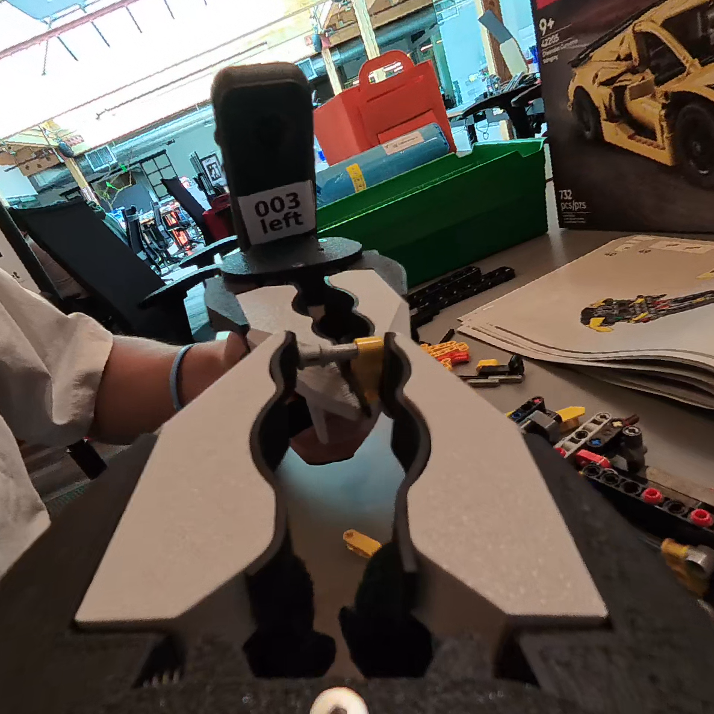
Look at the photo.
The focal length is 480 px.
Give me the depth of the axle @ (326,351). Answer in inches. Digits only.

6

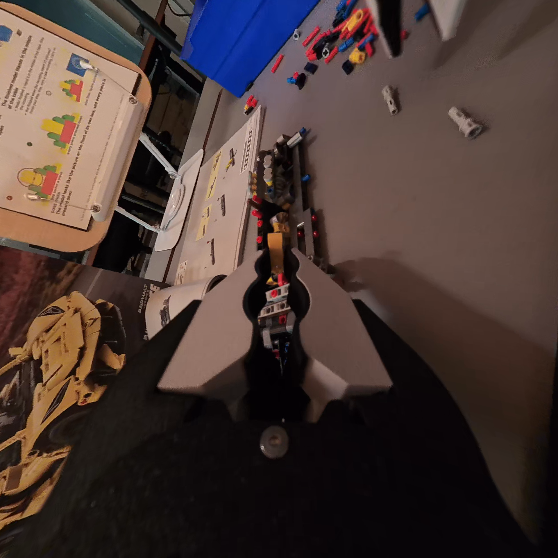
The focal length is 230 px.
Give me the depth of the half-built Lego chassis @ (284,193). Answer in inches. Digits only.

9

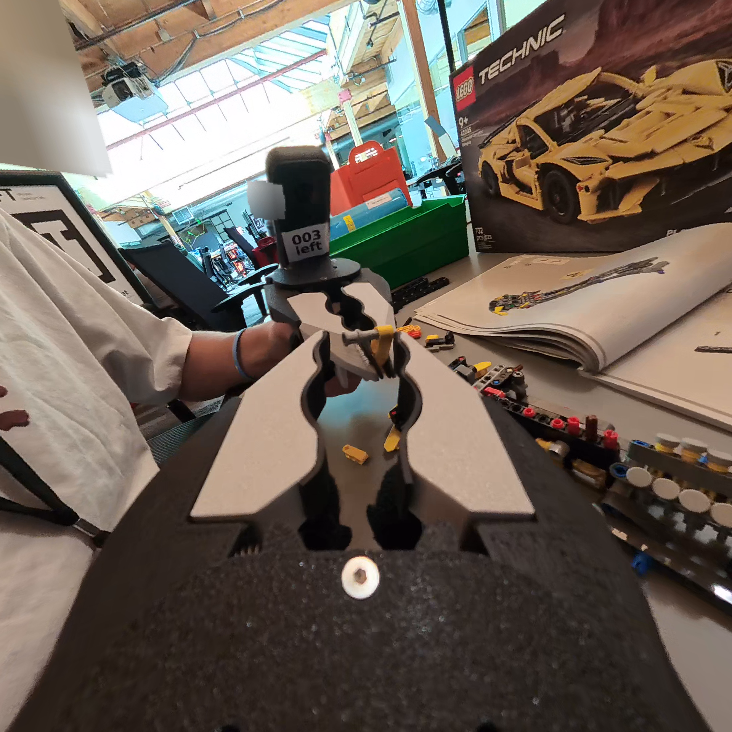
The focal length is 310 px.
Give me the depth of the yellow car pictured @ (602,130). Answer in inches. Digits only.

13

